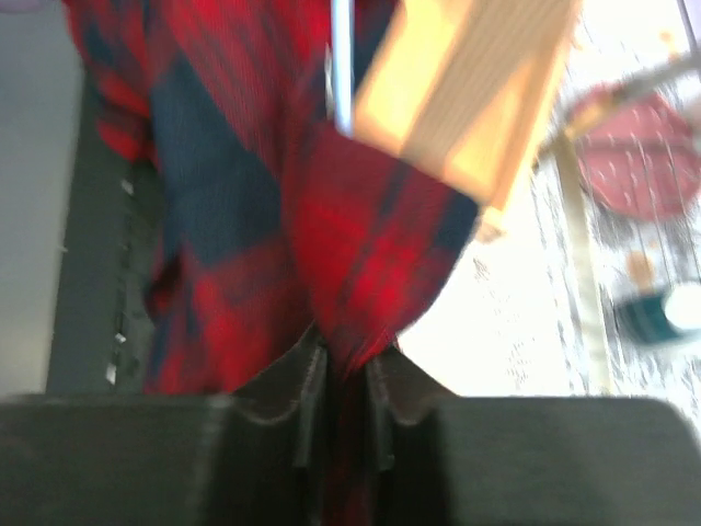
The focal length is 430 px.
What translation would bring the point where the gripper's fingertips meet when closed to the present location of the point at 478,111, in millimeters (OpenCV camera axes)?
(101, -142, 187)

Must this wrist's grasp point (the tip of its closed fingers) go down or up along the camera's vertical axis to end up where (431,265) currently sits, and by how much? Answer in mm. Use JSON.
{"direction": "up", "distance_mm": 20}

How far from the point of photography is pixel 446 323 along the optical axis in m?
0.46

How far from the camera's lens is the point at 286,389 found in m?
0.08

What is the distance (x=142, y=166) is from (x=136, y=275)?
11.6 cm

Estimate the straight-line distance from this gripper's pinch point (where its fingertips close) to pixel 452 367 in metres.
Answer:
0.33

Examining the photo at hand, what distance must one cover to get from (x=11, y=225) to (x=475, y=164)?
0.49 m

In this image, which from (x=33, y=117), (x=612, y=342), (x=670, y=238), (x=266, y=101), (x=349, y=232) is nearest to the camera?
(x=349, y=232)

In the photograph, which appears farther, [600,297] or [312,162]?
[600,297]

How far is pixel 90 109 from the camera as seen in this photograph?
17.48 inches

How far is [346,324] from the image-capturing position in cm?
9.6

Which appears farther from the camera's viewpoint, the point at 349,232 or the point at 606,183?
the point at 606,183

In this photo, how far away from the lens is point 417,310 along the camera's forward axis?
0.10 metres

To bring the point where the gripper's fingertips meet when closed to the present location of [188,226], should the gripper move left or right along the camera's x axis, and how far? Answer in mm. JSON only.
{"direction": "left", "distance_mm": 52}

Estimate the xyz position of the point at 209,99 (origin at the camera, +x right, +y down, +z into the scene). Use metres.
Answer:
(-0.047, -0.057, 0.144)

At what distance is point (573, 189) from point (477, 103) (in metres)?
0.19

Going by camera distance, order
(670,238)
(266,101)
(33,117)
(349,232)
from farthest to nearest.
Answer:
1. (670,238)
2. (33,117)
3. (266,101)
4. (349,232)

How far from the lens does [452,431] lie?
35 mm

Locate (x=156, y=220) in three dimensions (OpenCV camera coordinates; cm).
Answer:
(-19.5, -4.7, 42.9)

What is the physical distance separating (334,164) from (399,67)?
0.48 m

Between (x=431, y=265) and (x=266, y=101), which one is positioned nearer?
(x=431, y=265)

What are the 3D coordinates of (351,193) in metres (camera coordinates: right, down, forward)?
(0.000, -0.016, 0.093)

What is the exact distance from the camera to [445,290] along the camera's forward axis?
1.538 feet

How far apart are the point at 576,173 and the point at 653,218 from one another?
16.9 centimetres

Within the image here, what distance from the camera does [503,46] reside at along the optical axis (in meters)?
0.28

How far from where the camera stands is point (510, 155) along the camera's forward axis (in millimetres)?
501

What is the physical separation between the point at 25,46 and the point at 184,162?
0.46 m
